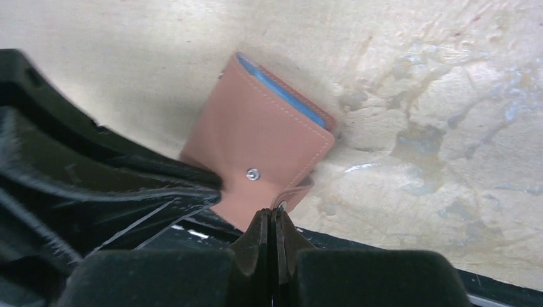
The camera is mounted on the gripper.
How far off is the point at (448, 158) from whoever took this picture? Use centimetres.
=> Along the camera's viewing axis, the point at (448, 158) is 16.0 cm out.
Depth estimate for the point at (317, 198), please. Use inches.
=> In this image, the depth of the point at (317, 198) is roughly 7.8 in.
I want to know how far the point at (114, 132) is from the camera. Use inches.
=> The camera is separated from the point at (114, 132) by 5.4 in.
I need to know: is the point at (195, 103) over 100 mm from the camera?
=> yes
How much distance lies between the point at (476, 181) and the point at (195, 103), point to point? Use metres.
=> The vector from the point at (476, 181) to the point at (195, 103) has a length of 0.183 m.
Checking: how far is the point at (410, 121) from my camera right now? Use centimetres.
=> From where the picture was taken, the point at (410, 121) is about 15.7 cm away.
